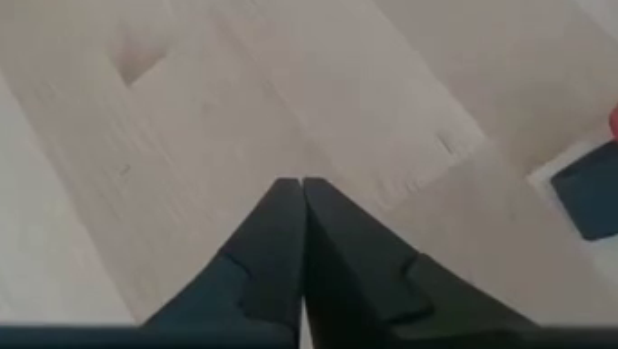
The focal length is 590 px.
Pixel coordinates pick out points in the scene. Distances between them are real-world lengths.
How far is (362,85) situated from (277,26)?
40 mm

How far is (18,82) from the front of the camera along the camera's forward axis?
24.3 centimetres

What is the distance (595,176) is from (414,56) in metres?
0.065

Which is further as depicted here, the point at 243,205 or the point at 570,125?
the point at 243,205

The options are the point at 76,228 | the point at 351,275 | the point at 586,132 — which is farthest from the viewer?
the point at 76,228

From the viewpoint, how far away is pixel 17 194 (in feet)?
0.785

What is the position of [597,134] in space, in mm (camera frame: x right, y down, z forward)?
(87, -13, 188)

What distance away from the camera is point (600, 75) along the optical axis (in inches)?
7.41

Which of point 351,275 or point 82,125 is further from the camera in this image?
point 82,125

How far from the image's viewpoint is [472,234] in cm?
19.5

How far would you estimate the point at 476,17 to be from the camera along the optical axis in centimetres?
19.8

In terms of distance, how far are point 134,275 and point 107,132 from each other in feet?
0.189

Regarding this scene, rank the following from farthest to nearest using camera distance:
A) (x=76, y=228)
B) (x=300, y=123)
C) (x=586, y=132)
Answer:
(x=76, y=228), (x=300, y=123), (x=586, y=132)

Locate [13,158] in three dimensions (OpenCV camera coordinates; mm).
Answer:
(-127, -7, 241)

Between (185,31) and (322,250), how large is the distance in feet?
0.539

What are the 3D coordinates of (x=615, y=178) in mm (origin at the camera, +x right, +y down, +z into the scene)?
(85, 0, 176)

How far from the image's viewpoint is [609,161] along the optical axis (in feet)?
0.579

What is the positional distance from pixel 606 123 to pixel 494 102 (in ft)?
0.106

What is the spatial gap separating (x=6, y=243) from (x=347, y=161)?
5.85 inches

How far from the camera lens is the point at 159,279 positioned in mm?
221

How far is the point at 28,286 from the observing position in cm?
23.5

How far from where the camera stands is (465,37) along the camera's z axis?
198mm

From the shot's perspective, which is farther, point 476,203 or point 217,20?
point 217,20
